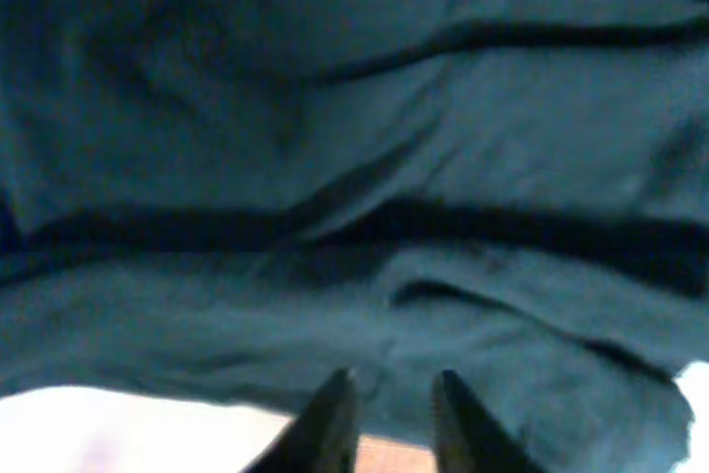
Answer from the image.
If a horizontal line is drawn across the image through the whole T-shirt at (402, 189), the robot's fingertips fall below it.
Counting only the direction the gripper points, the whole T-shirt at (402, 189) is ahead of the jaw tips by 7 cm.
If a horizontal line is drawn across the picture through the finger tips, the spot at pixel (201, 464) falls below it.
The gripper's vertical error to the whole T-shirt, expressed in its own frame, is 2 cm up.
